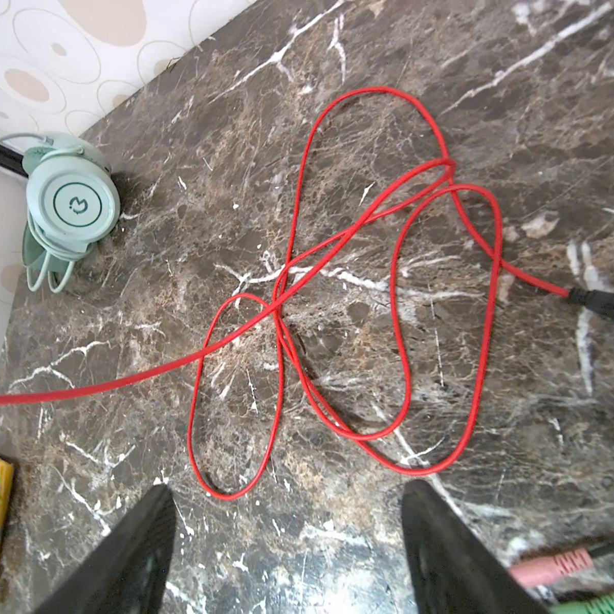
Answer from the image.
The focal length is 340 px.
- If you convert top-origin pixel y to y-up coordinates using y' = height - y, which has the larger y', the mint green headphones located at x=72, y=197 or the pink plug located at x=536, y=572?
- the mint green headphones
- Which way should I push the mint green headphones located at x=72, y=197 to get it farther from the pink plug located at x=536, y=572: left or right, from the camera's view?
- left
- Which way would you flick the mint green headphones located at x=72, y=197, right or left from the camera's view, to widen its gap to the pink plug located at x=536, y=572?
- left
